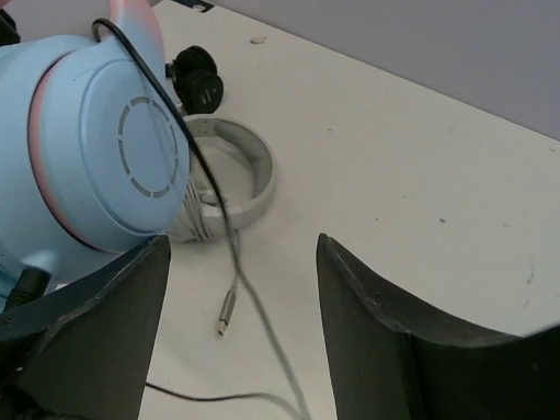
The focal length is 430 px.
**fingertips to the metal plug at pixel (226, 309), forward component along the gripper's pointing direction only? Use a full sentence.**
Along where the gripper points, the separation between its tips and the metal plug at pixel (226, 309) is 119 millimeters.

**how far is the hand from the ear cup at pixel (84, 159) at the finger tips
Reply in plain English.**
Straight-line range from the fingertips to the ear cup at pixel (84, 159): 59 millimeters.

**how much to nudge the hand left or right for the metal plug at pixel (226, 309)
Use a full sentence.**
Taken left-right from the claw, the metal plug at pixel (226, 309) is located 31 millimeters left.

